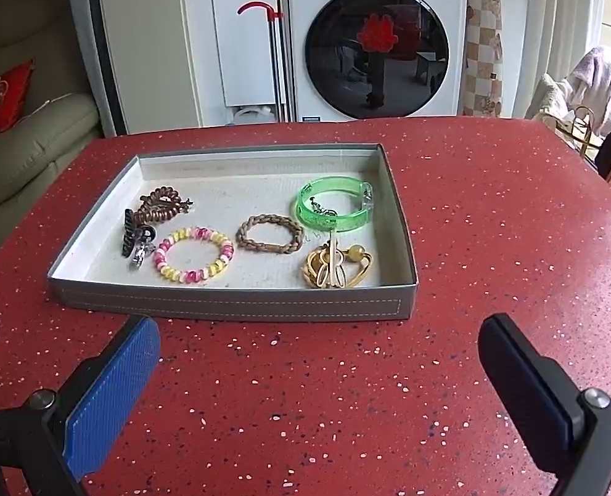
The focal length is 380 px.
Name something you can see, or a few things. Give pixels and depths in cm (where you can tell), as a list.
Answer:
- green bangle (333, 204)
- grey tray (230, 305): 25.9 cm
- red speckled table (328, 437): 20.4 cm
- brown braided bracelet (270, 235)
- pink-yellow coil bracelet (193, 256)

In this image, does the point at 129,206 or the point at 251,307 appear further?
the point at 129,206

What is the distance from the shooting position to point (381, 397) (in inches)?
8.71

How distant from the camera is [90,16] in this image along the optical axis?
0.82 meters

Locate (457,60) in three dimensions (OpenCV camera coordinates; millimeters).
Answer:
(531, -646, 1132)

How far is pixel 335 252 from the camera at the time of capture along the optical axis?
0.30 meters

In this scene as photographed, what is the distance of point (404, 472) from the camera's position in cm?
18.2

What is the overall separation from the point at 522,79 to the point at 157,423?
1.36 m

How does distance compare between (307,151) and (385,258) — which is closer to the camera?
(385,258)

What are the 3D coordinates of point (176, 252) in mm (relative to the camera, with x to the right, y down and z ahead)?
(-117, 5, 330)

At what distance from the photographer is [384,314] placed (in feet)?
0.85

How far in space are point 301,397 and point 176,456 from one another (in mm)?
87

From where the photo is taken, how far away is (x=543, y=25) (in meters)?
0.87

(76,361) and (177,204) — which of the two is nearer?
(76,361)

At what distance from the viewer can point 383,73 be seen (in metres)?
1.19

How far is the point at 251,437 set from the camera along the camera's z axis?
0.21m

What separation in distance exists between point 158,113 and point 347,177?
0.88m

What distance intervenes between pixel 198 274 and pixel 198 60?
0.93 m
